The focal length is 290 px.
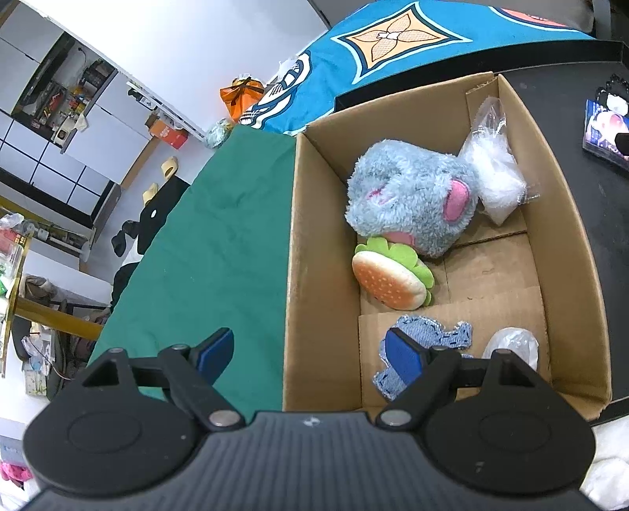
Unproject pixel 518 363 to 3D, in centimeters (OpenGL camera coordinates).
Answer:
(6.9, -3.3, -7.5)

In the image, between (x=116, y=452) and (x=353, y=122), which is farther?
(x=353, y=122)

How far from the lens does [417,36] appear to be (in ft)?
1.071

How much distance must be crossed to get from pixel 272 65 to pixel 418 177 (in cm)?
149.1

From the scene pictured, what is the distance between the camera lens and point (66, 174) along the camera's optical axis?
211.2 centimetres

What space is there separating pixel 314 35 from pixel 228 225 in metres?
1.500

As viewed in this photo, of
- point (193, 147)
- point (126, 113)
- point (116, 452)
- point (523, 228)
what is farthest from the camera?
point (126, 113)

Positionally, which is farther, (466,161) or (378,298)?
(378,298)

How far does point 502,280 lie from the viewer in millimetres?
183

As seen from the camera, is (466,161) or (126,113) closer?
(466,161)

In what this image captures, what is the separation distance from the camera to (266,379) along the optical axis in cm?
27.6

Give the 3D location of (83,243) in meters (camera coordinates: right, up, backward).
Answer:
(-2.484, 0.216, -2.491)

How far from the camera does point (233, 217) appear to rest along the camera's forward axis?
400 millimetres

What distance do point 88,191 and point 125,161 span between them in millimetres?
776

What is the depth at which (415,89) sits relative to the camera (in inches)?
6.46

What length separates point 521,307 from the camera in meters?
0.163

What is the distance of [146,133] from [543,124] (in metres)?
2.693

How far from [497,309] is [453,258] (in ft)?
0.179

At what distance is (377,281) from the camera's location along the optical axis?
195 mm

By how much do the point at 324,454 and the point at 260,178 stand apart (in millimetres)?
388

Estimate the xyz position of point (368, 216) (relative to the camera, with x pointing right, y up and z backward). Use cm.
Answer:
(3.8, 3.0, -18.8)

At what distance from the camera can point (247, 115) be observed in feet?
1.557

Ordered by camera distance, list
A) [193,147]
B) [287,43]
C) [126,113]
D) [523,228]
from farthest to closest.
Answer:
[126,113] > [193,147] > [287,43] > [523,228]
